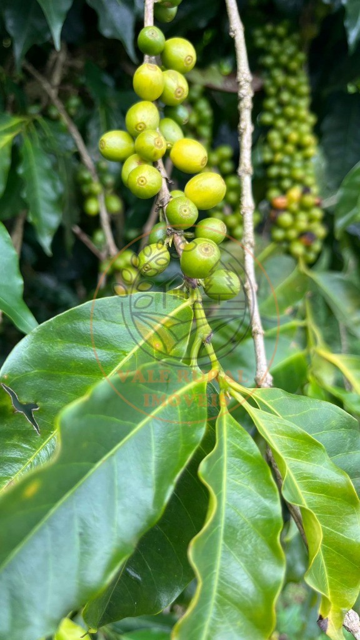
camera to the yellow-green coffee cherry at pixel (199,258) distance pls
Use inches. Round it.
9 in
